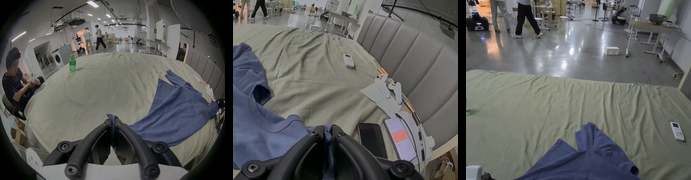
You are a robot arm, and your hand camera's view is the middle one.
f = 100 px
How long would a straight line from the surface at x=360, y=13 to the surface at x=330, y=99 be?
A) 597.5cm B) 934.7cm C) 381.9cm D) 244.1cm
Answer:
C
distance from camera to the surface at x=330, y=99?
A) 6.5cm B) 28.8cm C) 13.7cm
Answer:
B
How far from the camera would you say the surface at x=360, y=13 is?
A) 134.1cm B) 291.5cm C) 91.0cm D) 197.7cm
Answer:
B
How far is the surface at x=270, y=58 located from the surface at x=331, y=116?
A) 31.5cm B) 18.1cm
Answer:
A
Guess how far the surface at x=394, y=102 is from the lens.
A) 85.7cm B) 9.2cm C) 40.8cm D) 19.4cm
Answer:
C
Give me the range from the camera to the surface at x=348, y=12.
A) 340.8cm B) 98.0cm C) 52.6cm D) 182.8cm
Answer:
A
